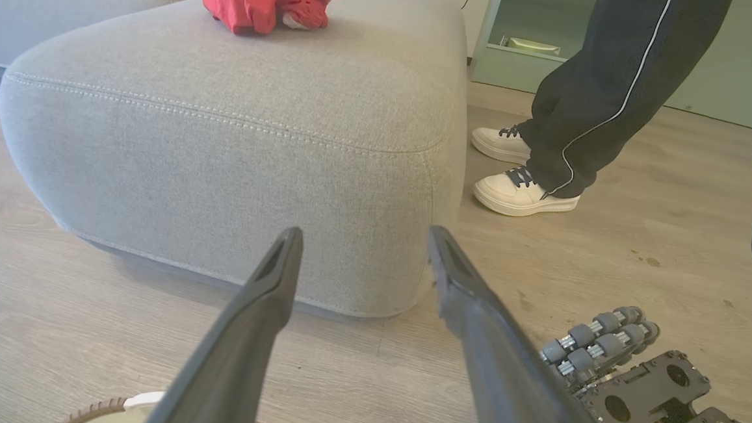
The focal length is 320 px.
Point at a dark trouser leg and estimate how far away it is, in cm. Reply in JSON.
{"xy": [660, 10], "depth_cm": 45.6}
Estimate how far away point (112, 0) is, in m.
0.659
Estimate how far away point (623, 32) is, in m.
0.511
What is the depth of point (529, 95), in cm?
144.4
